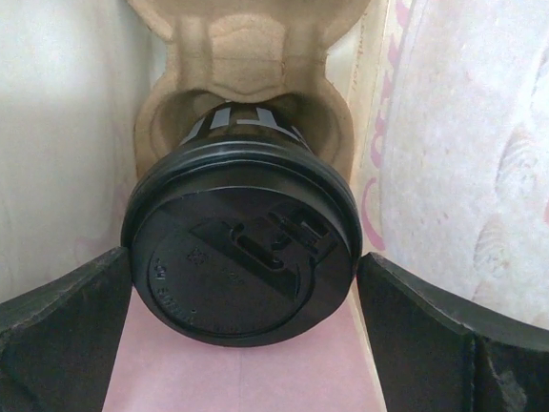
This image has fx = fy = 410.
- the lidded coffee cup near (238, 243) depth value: 5.2 inches
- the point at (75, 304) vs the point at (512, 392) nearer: the point at (512, 392)
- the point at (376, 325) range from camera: 5.0 inches
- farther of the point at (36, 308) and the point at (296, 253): the point at (296, 253)
